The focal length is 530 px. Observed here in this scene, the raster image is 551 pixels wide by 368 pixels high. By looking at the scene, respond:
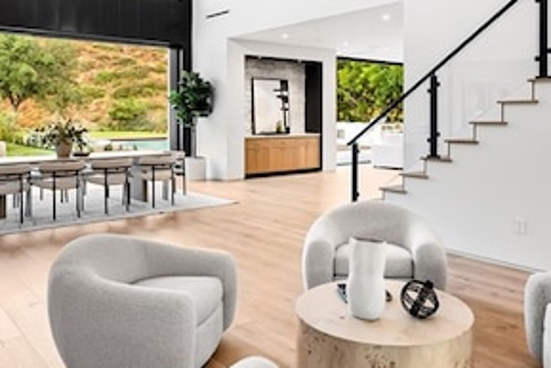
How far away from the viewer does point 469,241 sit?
4.90 m

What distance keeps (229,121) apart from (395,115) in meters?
7.09

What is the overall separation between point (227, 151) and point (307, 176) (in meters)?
1.91

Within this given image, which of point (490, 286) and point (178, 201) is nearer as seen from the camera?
point (490, 286)

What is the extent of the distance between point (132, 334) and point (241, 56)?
839 cm

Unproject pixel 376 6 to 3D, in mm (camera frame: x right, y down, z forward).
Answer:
(1374, -2418, 6938)

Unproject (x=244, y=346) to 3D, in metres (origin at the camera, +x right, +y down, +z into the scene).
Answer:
(-0.16, 0.88, 3.12)

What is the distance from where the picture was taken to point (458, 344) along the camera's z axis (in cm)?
216

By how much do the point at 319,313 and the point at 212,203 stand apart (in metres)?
5.61

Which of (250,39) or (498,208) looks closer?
(498,208)

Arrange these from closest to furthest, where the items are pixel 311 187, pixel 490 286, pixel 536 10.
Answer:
pixel 490 286 < pixel 536 10 < pixel 311 187

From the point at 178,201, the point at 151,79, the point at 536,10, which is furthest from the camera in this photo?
the point at 151,79

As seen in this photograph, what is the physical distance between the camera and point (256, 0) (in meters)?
9.13

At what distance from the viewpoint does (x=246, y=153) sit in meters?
10.8

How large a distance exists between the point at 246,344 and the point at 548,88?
3.12 metres

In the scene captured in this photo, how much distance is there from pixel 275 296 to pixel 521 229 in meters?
2.18

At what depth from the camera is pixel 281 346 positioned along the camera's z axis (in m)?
3.12

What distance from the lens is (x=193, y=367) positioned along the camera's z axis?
2.64 meters

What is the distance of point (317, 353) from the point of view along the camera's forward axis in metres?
2.23

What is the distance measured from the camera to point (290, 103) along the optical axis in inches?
462

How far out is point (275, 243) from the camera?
5502mm

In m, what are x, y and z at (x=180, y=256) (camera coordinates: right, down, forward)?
(-0.53, 0.39, 3.10)

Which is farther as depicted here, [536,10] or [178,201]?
[178,201]
